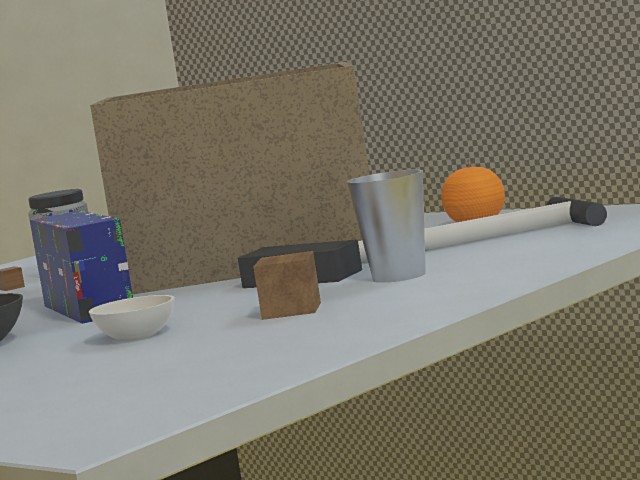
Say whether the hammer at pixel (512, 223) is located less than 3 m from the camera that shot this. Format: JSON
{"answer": true}
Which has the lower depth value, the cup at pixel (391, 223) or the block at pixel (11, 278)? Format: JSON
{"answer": "cup"}
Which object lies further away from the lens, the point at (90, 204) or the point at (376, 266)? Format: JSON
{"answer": "point at (90, 204)"}
